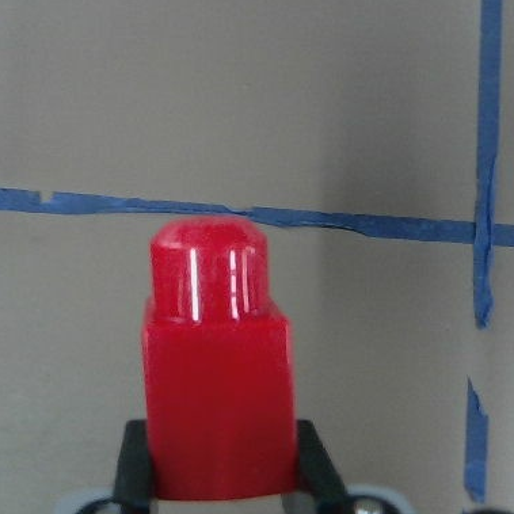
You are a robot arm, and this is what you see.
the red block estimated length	58 millimetres
